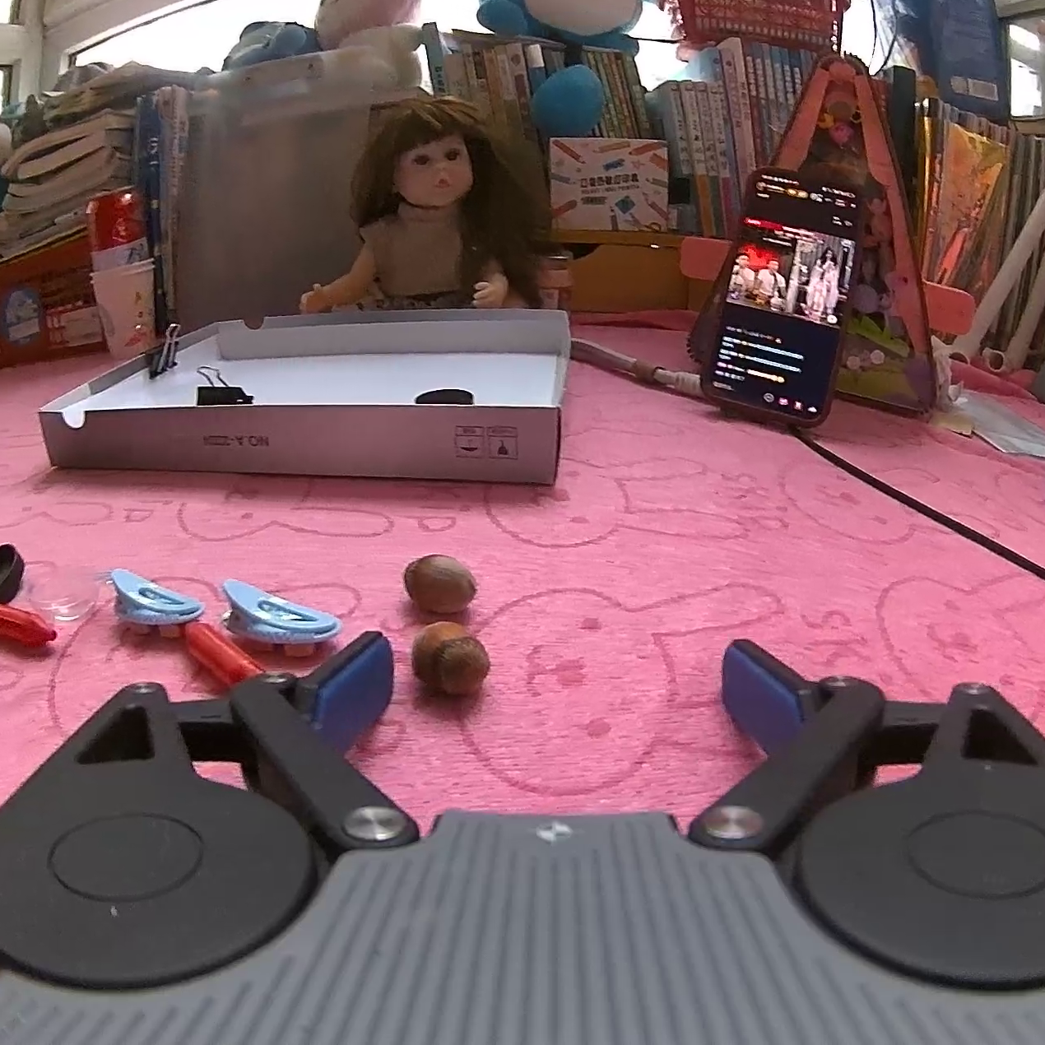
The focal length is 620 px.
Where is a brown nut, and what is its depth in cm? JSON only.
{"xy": [450, 660], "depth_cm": 15.1}
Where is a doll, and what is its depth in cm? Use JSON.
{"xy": [450, 218], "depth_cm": 49.0}
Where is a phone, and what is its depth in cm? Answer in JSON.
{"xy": [784, 285], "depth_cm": 34.2}
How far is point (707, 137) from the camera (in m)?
0.533
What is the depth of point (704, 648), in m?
0.177
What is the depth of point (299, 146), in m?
0.532
